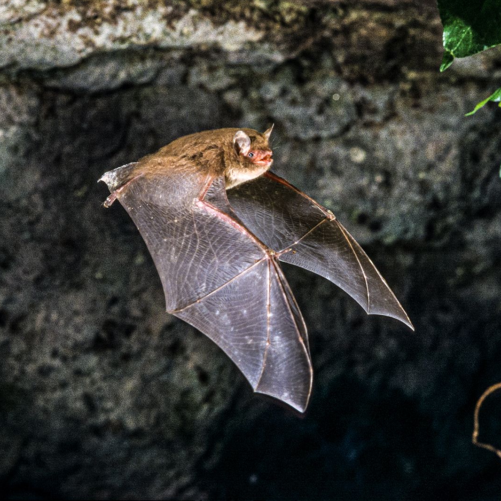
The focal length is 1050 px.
**Question:** In this picture, how far from the camera is the bat seen at (242, 251)? A rough figure will do.
**Answer:** 42 cm

**Question:** Do you think the point at (281, 298) or the point at (153, 32) is closer to the camera?
**Answer:** the point at (281, 298)

**Question:** Depth to the point at (113, 371), please. A rough figure will do.
**Answer:** 58 cm

